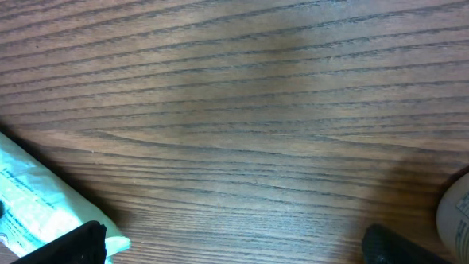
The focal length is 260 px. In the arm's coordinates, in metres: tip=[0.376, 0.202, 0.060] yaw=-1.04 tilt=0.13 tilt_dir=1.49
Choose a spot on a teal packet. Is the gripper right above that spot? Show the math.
Teal packet: pixel (46, 209)
Going straight down, the gripper lands at: (252, 161)
Offset right in the image: about -0.124 m
Offset up in the image: about -0.027 m
Image right, in the arm's axes = (cos(yaw), sin(yaw)) = (cos(-1.04), sin(-1.04)) = (0.506, -0.862)
Image up, in the arm's axes = (-sin(yaw), cos(yaw)) = (0.862, 0.506)
Move = offset right * image right + offset up * image up = -0.124 * (0.506, -0.862) + (-0.027) * (0.862, 0.506) = (-0.086, 0.093) m
Goal = tip + move = (0.376, 0.202) + (-0.086, 0.093) = (0.290, 0.295) m
Distance to move = sqrt((-0.086)^2 + 0.093^2) = 0.127 m
Lined up (within 0.02 m)? 0.127 >= 0.02, so no
